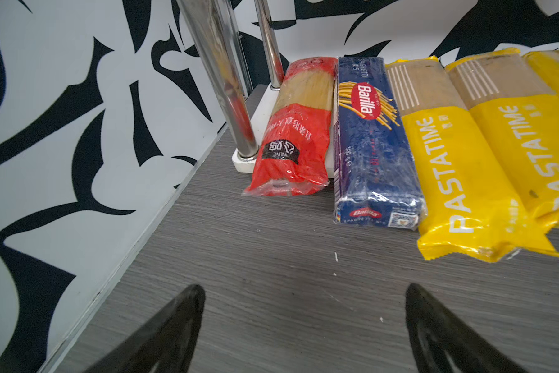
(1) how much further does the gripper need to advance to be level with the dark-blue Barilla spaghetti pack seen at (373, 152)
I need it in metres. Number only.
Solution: 0.113
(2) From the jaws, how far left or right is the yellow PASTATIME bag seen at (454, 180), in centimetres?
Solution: right 12.8
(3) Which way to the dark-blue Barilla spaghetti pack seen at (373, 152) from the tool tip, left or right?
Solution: right
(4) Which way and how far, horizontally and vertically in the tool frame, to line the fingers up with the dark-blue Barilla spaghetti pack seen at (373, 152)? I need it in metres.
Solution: right 0.066 / up 0.025
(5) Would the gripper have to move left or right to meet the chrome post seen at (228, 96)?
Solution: left
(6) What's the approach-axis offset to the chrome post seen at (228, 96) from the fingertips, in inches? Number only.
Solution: 6.2
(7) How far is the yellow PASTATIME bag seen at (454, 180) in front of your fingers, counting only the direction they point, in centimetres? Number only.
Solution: 9.2
